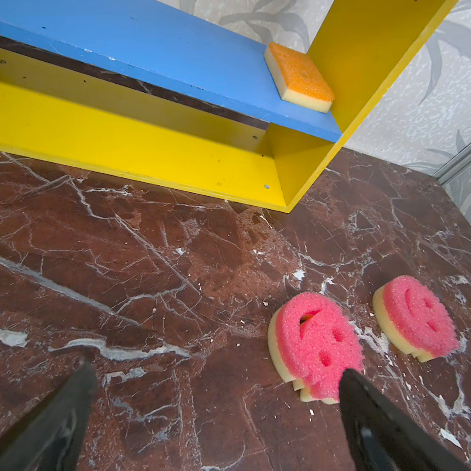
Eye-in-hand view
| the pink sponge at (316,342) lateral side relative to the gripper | right |
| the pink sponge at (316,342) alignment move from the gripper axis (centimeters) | right by 11.1, down by 13.4 |
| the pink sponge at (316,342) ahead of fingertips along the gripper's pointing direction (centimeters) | 14.0 |
